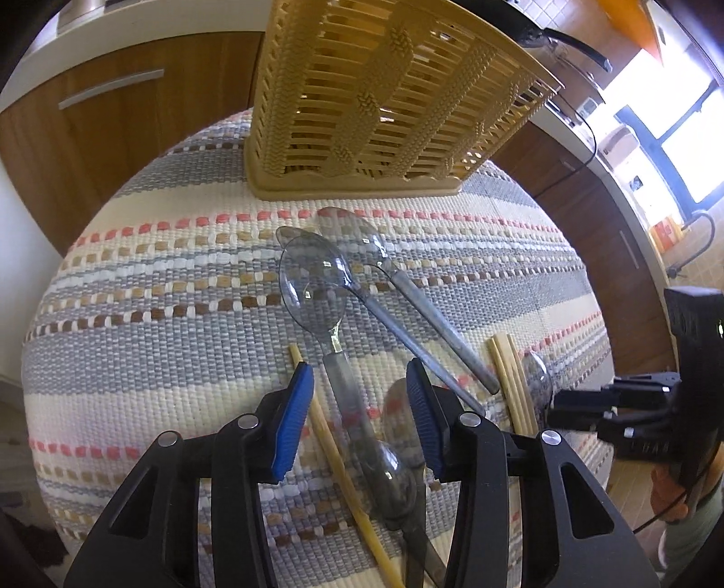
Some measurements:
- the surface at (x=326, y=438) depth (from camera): 12.3 cm.
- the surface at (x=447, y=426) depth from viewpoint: 7.3 cm.
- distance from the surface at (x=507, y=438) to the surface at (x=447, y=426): 1.9 cm.
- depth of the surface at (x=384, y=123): 12.9 cm.
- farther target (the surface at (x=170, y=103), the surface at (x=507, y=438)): The surface at (x=170, y=103).
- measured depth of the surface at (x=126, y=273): 11.3 cm.
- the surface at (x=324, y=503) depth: 11.1 cm.
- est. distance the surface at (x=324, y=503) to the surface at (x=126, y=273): 16.1 cm.
